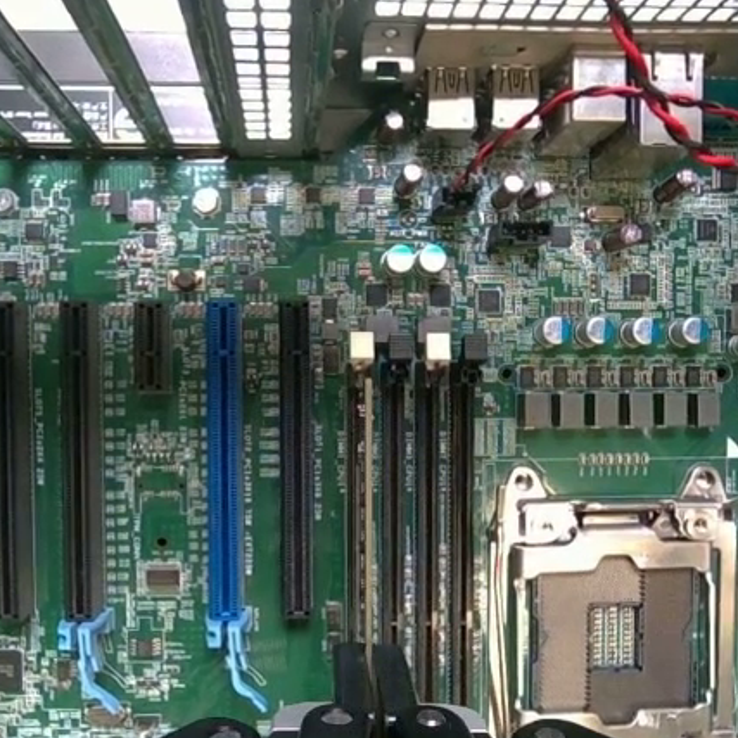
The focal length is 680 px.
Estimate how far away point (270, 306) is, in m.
0.201
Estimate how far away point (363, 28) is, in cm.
16.7
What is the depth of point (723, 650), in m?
0.207
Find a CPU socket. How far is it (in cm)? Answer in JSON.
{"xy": [614, 591], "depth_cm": 20.4}
